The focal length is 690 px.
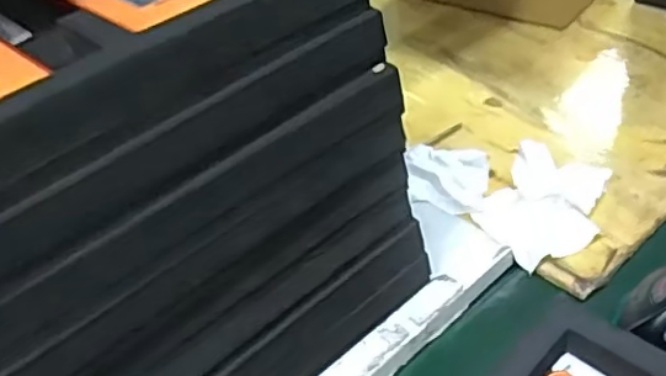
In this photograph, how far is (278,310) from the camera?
0.444 metres

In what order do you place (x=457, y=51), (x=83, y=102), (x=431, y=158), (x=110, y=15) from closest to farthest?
(x=83, y=102), (x=110, y=15), (x=431, y=158), (x=457, y=51)

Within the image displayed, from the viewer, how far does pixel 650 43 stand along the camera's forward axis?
2.431ft

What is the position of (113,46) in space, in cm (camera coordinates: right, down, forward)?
(-9.1, -6.0, 34.0)

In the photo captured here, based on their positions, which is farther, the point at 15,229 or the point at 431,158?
the point at 431,158

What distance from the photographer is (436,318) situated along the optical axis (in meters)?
0.500

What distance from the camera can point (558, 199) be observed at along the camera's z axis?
0.561m

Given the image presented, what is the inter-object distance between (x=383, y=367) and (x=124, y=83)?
257 millimetres

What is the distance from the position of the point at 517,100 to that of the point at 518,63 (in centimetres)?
7.7

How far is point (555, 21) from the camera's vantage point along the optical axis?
2.559 feet

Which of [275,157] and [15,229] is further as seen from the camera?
[275,157]

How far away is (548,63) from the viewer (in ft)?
2.434

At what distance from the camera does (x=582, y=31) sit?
2.530 ft

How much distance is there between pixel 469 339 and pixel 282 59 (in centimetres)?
24.3

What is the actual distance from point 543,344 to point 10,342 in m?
0.278

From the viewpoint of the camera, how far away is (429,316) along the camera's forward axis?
1.640 feet

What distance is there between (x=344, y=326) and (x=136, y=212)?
0.189 m

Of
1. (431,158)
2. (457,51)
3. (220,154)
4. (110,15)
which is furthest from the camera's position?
(457,51)

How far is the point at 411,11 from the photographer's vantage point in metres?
0.898

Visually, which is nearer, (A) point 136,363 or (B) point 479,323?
(A) point 136,363

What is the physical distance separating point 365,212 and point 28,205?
19.5 cm

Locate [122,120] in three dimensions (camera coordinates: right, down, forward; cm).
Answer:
(-8.7, -2.8, 33.5)

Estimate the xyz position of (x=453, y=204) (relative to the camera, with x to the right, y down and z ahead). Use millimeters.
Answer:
(105, 14, 590)
